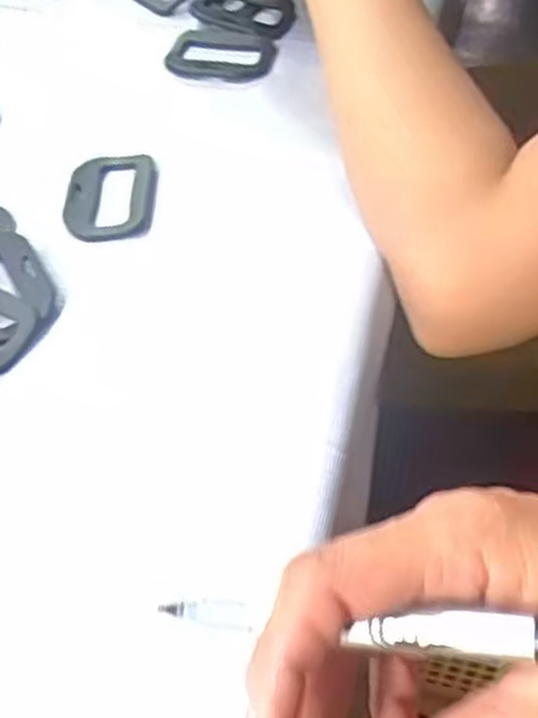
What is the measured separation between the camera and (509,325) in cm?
35.4

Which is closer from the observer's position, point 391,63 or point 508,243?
point 508,243

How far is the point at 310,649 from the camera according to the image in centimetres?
17.9

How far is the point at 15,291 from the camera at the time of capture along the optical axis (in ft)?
1.162

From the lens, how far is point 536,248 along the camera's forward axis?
13.00 inches

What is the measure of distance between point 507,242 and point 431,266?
0.104ft

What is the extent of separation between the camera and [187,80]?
471mm

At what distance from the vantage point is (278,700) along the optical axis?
6.87 inches

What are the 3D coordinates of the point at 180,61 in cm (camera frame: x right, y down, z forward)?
(-5.1, -16.9, 47.3)

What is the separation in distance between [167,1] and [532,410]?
1.223 ft

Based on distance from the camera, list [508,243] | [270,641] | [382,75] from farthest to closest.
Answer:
[382,75], [508,243], [270,641]

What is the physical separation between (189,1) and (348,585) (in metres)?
0.429

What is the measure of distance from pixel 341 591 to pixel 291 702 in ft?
0.088

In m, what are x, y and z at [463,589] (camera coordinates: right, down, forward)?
(0.044, 0.053, 0.185)

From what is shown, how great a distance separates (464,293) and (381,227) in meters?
0.045

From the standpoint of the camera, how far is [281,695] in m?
0.175

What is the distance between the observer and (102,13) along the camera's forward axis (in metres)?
0.516

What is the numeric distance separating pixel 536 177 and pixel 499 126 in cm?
4.1

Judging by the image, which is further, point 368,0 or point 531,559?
point 368,0

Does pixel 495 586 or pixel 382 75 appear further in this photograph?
pixel 382 75

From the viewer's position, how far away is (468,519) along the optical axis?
188 mm

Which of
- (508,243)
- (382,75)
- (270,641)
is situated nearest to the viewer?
(270,641)

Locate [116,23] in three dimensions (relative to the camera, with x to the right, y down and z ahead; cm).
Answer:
(-9.4, -20.5, 50.9)
